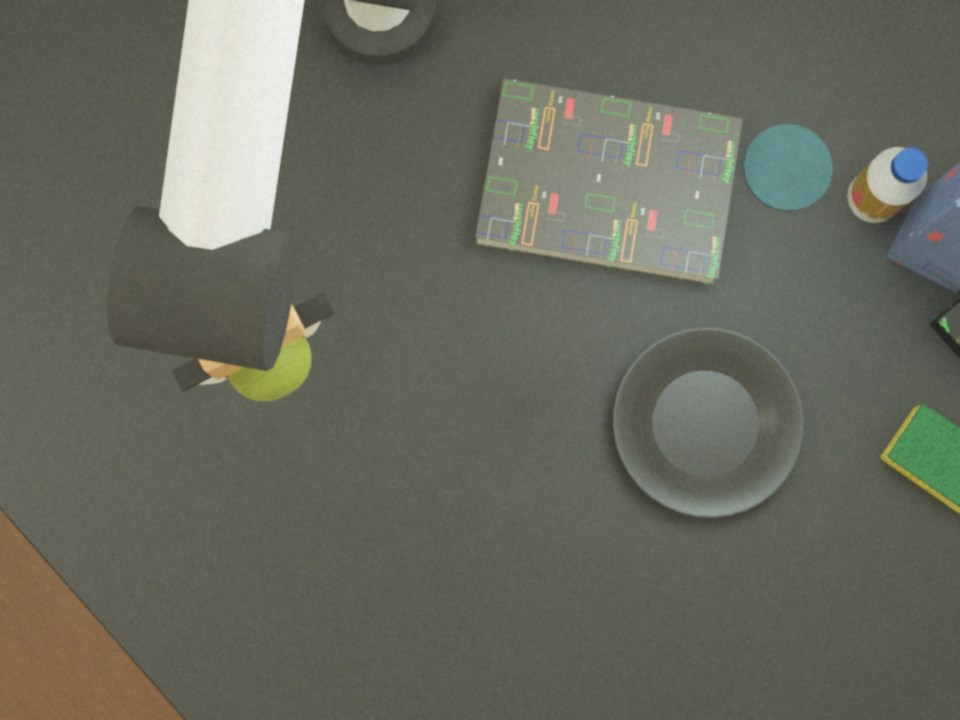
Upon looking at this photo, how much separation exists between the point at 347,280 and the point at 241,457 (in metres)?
0.200

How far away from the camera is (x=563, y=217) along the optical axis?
137.5cm

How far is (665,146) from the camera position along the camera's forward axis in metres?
1.384

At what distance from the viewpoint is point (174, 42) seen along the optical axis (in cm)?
143.0

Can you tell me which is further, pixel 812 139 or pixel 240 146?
pixel 812 139

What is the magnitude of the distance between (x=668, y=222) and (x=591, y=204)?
2.99 inches

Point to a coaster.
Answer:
(787,167)

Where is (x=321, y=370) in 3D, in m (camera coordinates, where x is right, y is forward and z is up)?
(-0.154, 1.386, -0.010)

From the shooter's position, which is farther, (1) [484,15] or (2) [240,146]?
(1) [484,15]

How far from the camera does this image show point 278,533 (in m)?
1.365

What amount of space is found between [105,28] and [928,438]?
0.902m

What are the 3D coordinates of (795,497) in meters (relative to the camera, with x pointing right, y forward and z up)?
(0.303, 1.371, -0.132)

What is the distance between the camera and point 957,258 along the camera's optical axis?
4.292ft

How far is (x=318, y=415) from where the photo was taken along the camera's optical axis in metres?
1.380

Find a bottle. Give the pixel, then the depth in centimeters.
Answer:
[888, 184], 131.3 centimeters

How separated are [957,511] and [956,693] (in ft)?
0.561

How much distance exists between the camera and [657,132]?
138.6cm

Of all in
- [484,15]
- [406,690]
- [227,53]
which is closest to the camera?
[227,53]

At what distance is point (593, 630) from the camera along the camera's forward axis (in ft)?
4.440
